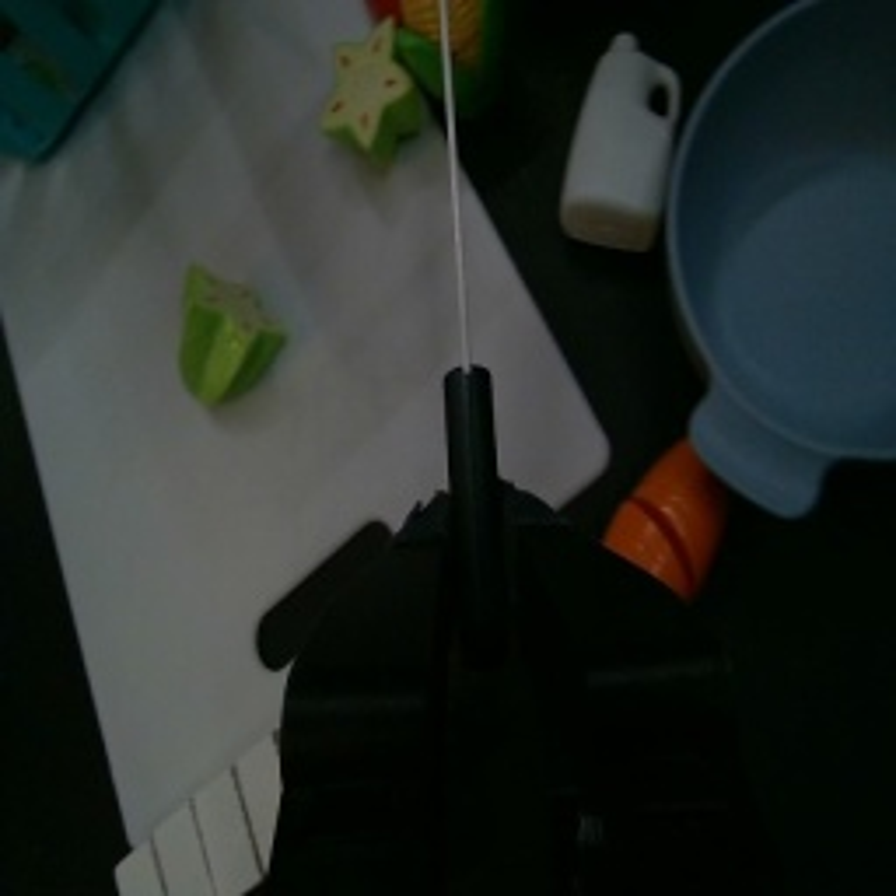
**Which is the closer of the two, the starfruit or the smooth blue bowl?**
The smooth blue bowl sits closer.

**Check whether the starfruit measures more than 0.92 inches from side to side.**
yes

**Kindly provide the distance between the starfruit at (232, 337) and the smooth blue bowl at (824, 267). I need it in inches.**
Estimated: 10.1 inches.

